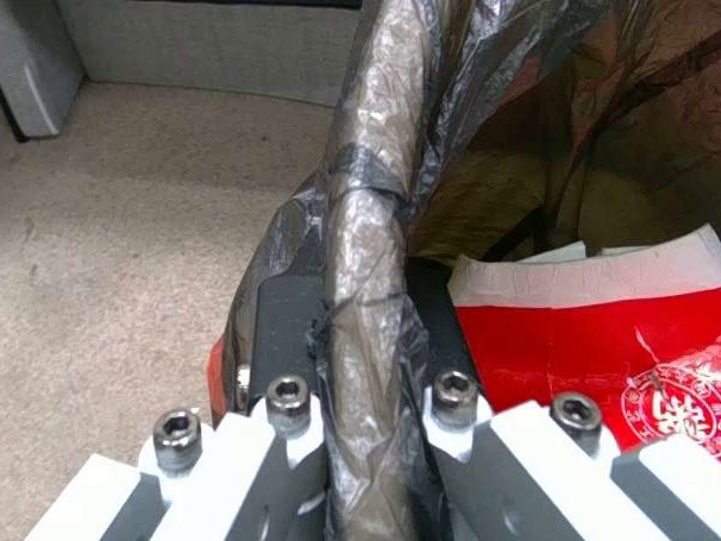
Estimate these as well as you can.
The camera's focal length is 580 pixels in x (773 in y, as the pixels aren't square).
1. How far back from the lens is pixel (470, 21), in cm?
About 13.3 cm.
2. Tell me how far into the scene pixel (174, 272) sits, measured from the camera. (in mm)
I'd say 594 mm.
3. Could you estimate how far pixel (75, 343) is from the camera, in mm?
Maybe 551 mm.
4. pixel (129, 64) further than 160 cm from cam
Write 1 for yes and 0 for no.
0
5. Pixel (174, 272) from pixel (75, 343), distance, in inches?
My estimate is 4.3 in.
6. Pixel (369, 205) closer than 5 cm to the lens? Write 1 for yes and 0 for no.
0
